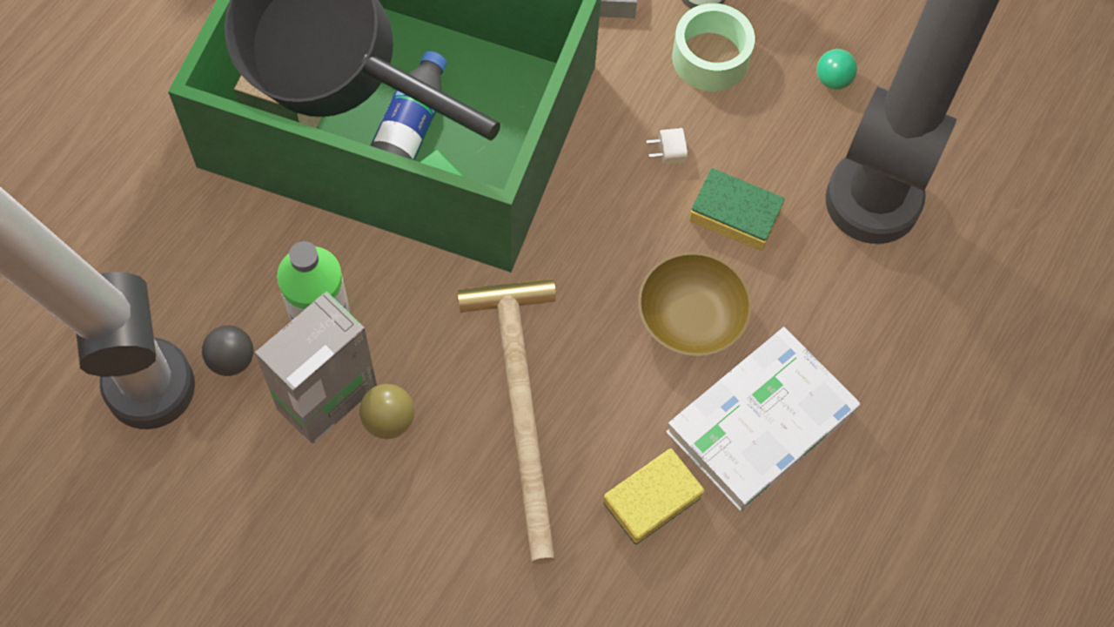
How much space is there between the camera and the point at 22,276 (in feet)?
4.600

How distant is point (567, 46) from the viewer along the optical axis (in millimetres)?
1755

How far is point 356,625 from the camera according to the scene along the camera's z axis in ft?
5.438

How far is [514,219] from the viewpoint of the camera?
5.669 ft

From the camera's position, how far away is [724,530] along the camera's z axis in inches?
67.31

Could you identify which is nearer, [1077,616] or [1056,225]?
[1077,616]

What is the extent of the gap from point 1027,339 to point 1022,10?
45.5cm

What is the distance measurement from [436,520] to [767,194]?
541 mm

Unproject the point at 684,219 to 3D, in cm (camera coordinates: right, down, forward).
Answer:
(15.1, -11.2, 186.3)

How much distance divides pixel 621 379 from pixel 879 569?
1.151 ft

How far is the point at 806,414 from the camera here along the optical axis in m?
1.735

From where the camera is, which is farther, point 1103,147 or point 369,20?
point 1103,147

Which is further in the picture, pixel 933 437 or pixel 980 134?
pixel 980 134

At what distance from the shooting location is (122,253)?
182.5 cm

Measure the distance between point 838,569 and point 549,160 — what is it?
567 mm

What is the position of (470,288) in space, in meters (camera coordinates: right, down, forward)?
(-0.099, -0.028, 1.794)

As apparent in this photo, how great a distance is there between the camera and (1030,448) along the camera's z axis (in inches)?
69.19
